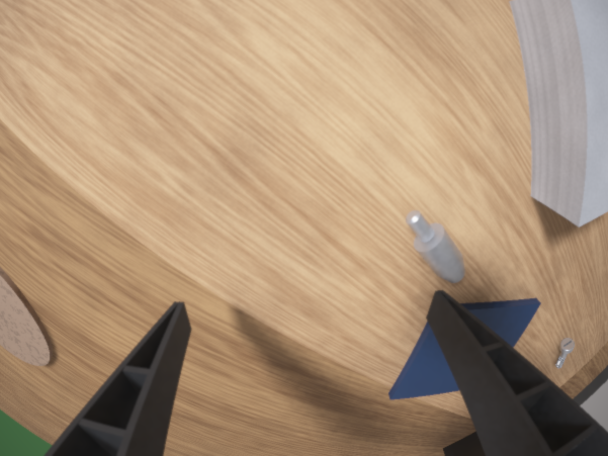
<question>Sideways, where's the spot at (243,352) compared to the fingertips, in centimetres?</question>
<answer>2.7 to the left</answer>
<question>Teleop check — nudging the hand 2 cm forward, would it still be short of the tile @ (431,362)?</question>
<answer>no</answer>
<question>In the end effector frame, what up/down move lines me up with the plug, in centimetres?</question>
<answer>2.0 up</answer>
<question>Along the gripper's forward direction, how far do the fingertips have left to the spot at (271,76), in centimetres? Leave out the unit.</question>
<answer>1.8</answer>
